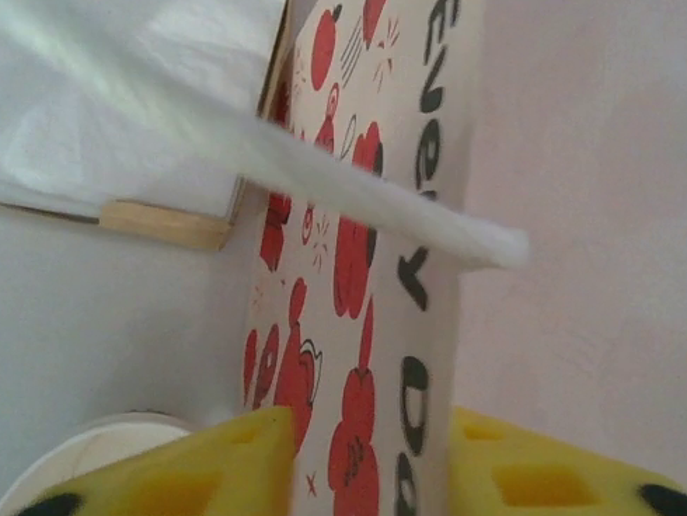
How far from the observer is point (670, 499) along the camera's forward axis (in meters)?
0.062

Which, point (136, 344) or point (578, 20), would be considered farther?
point (578, 20)

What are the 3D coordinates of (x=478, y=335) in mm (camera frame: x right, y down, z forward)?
(92, 53, 376)

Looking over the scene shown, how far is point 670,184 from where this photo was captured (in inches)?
17.66

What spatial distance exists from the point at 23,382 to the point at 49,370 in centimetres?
1.3

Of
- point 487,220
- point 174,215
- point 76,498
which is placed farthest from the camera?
point 487,220

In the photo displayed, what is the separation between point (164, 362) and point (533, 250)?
261 mm

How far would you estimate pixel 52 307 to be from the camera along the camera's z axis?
29.7cm

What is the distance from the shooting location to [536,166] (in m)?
0.408

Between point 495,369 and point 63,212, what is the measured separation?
284mm

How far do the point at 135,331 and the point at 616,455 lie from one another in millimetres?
341

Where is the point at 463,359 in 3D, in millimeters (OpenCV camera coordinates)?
(80, 68, 371)

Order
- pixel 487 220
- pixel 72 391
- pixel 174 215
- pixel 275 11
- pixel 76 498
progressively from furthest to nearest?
pixel 487 220
pixel 275 11
pixel 72 391
pixel 174 215
pixel 76 498

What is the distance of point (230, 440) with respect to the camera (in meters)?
0.079

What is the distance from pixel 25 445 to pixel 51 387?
0.097 feet

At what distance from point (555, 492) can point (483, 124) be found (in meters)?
0.357

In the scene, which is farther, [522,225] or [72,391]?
[522,225]

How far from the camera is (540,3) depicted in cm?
42.8

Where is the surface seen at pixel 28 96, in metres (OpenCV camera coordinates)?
(-0.162, -0.083, 0.279)

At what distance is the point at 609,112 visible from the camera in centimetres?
43.6

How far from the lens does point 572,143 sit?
421mm

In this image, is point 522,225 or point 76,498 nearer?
point 76,498

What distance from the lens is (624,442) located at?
40.5cm
